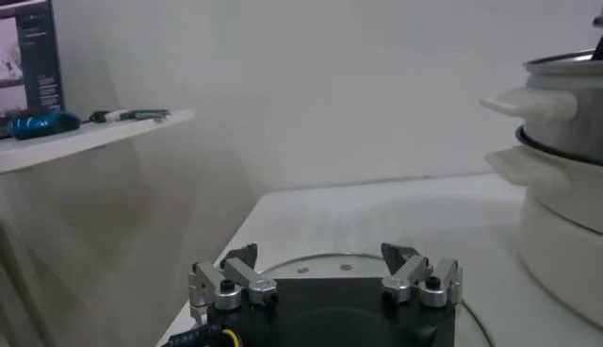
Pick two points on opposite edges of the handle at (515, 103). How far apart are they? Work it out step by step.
True span: about 7.7 cm
Endpoints: (481, 100), (576, 109)
Span in pixels = sqrt((576 - 481)^2 + (109 - 100)^2) = 95 px
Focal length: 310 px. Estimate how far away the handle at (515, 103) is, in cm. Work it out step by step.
Depth = focal length * true span / span in pixels = 310 * 7.7 / 95 = 25.1 cm
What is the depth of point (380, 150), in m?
0.658
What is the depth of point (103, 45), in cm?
68.9
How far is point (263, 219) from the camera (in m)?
0.581
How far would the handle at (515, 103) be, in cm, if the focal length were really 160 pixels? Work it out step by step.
Depth = focal length * true span / span in pixels = 160 * 7.7 / 95 = 13.0 cm
